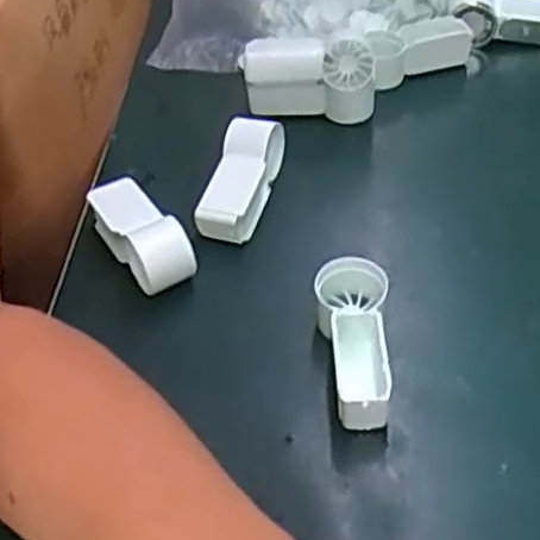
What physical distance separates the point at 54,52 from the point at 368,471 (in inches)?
12.58

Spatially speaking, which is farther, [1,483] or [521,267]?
[521,267]

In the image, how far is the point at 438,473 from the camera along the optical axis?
0.415 meters

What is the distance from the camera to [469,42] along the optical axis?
62.3cm

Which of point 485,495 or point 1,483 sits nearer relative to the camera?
point 1,483

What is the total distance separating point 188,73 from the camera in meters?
0.640

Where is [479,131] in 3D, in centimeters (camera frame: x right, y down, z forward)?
(16.1, -10.6, 62.1)

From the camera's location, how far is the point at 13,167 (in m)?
0.513

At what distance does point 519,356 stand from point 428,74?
262mm

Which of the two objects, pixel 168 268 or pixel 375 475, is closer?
pixel 375 475

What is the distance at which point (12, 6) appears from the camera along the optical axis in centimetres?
47.5

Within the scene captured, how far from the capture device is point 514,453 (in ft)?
1.375

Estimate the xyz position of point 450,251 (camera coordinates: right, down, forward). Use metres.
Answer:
(0.116, -0.012, 0.530)

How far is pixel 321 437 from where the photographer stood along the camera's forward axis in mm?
439

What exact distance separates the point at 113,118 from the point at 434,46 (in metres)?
0.248

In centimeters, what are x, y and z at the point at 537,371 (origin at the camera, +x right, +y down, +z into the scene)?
(14.4, 5.4, 44.7)

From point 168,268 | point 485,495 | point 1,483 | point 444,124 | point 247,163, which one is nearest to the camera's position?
point 1,483

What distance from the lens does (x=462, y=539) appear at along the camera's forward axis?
393 mm

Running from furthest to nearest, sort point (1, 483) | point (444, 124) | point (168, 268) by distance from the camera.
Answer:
point (444, 124), point (168, 268), point (1, 483)

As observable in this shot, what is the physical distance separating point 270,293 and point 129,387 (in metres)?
0.158

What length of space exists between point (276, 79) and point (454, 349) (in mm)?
233

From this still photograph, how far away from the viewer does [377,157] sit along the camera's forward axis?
1.966 feet
